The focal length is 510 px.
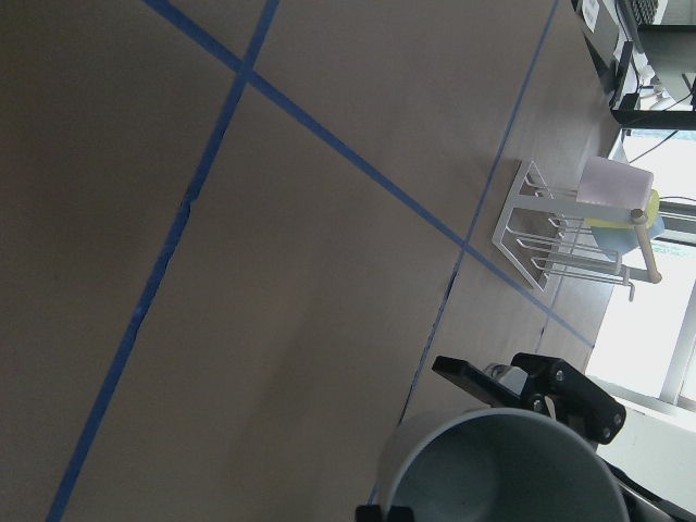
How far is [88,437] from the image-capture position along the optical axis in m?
0.339

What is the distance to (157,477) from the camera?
387mm

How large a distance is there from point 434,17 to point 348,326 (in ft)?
1.064

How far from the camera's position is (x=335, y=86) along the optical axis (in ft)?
1.417

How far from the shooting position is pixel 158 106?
1.061 feet

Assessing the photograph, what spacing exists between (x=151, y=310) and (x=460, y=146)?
405mm

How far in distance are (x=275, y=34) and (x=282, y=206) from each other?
0.130 metres

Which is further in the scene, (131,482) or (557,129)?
(557,129)

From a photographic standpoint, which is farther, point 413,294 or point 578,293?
point 578,293

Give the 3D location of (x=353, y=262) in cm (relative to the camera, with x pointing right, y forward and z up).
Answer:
(0.5, 50.3, 0.1)

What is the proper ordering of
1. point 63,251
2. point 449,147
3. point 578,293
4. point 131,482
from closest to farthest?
point 63,251 → point 131,482 → point 449,147 → point 578,293

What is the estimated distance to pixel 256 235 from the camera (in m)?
0.405

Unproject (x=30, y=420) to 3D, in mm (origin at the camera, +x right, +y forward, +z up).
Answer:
(-195, 309, -96)

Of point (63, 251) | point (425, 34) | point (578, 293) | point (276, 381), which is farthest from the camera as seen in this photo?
point (578, 293)

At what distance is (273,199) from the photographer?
409mm

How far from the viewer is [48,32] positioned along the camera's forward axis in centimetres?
27.0

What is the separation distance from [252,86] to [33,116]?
0.150 m

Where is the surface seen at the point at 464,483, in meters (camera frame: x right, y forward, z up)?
(0.061, 0.265, -0.115)

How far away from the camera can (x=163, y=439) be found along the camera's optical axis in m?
0.383

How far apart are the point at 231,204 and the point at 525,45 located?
492 mm

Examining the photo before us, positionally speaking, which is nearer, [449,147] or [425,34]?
[425,34]

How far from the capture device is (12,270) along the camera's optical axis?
0.929ft

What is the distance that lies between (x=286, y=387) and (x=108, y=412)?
16.6 centimetres
